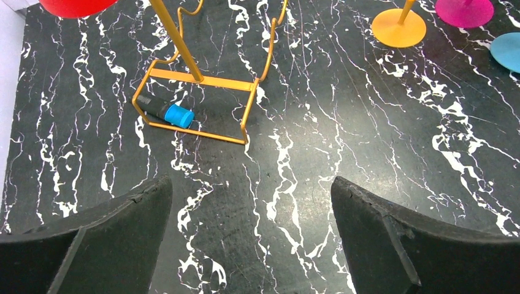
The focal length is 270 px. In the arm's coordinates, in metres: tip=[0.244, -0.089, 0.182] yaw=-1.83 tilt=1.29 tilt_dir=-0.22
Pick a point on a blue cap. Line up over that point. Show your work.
Blue cap: pixel (179, 116)
Going straight down, the gripper lands at: (270, 224)
Offset right in the image ≈ -0.120 m
Offset up in the image ≈ 0.141 m
Image right, in the arm's axes = (cos(yaw), sin(yaw)) = (cos(-1.83), sin(-1.83)) = (-0.256, -0.967)
Image up, in the arm's axes = (-sin(yaw), cos(yaw)) = (0.967, -0.256)
Move = offset right × image right + offset up × image up = -0.120 × (-0.256, -0.967) + 0.141 × (0.967, -0.256) = (0.167, 0.080) m
Goal = tip + move = (0.244, -0.089) + (0.167, 0.080) = (0.411, -0.009) m
Distance to move = √(0.167² + 0.080²) = 0.185 m
Lined up already (within 0.02 m)? 0.185 ≥ 0.02, so no
